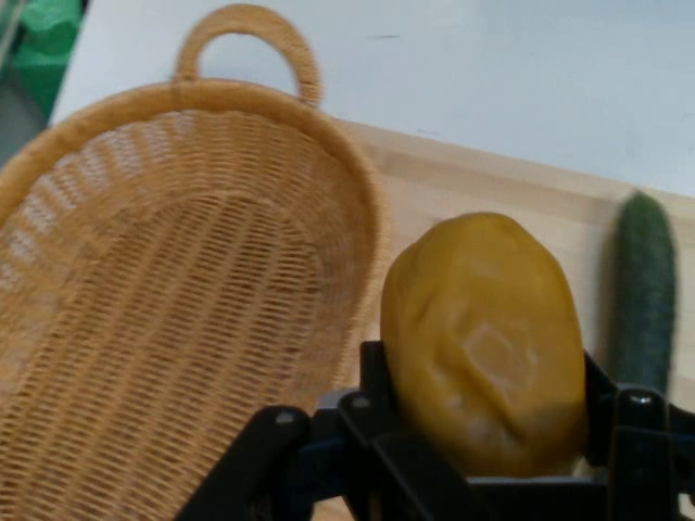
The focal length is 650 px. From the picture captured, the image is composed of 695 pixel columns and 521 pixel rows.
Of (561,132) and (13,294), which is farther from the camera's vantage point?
(561,132)

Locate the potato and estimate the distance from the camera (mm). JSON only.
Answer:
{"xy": [483, 341], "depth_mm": 148}

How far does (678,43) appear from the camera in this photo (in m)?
0.569

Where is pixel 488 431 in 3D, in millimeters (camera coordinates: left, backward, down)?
(-30, -141, 37)

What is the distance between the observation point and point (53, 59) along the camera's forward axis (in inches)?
30.36

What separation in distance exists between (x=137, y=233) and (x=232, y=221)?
0.070 m

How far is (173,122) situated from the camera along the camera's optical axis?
0.472 m

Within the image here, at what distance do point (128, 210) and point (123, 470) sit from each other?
0.619 ft

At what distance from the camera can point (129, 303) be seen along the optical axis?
0.449m

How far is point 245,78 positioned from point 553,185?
0.283m

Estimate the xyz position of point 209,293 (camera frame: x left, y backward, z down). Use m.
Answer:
(0.095, -0.447, 0.023)

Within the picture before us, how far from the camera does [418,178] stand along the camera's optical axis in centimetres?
49.4

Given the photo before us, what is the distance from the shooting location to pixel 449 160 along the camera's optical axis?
19.69 inches

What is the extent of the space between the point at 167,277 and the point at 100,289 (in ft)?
0.154

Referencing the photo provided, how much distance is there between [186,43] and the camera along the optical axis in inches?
17.49

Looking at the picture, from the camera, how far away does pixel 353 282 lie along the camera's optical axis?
0.425m

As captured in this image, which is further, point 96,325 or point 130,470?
point 96,325

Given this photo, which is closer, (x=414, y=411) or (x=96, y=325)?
(x=414, y=411)
